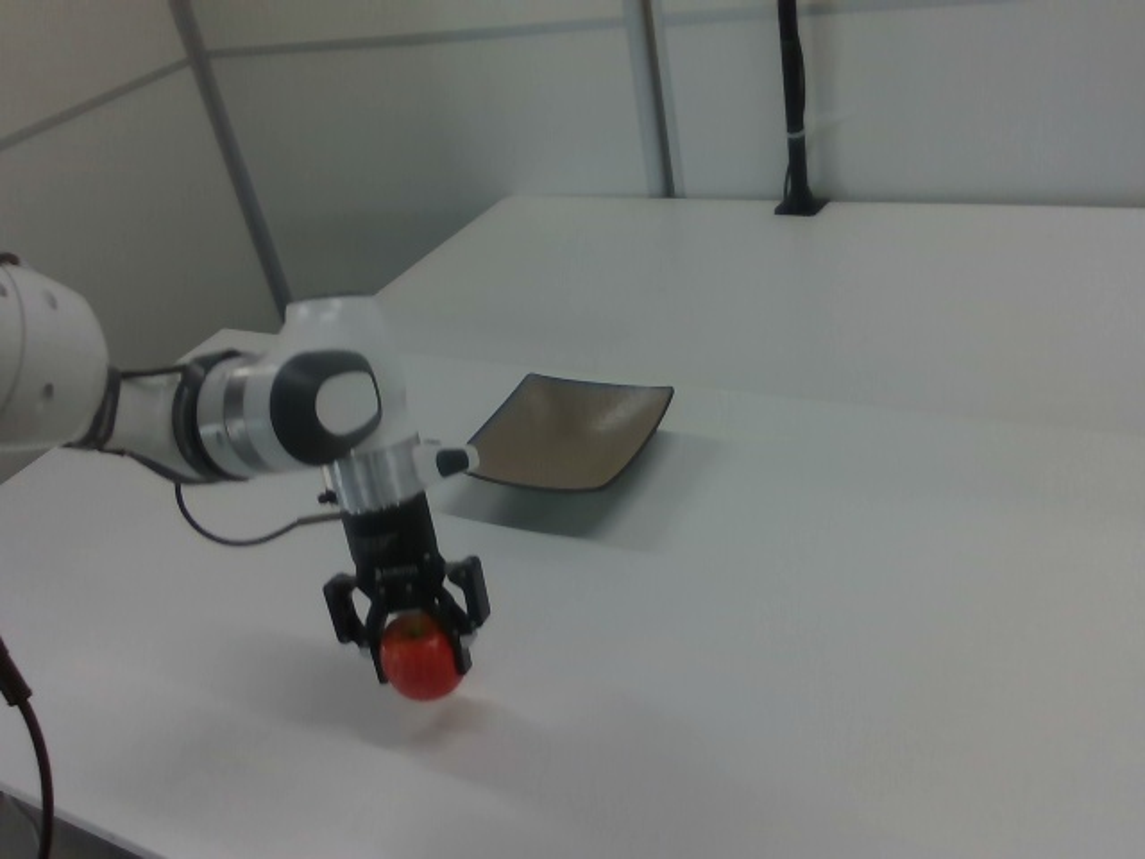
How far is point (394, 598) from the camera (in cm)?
95.0
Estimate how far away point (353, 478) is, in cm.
89.1
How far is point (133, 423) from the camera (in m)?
0.80
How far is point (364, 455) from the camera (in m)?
0.89
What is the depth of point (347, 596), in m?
0.96
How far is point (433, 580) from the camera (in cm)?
93.8
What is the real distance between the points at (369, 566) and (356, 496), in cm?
6.5
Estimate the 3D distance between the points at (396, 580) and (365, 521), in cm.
7.0
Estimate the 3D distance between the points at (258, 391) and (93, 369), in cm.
17.0
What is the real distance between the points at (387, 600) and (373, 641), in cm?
4.3
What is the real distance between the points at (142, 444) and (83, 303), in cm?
19.8
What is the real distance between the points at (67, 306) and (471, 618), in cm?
44.3
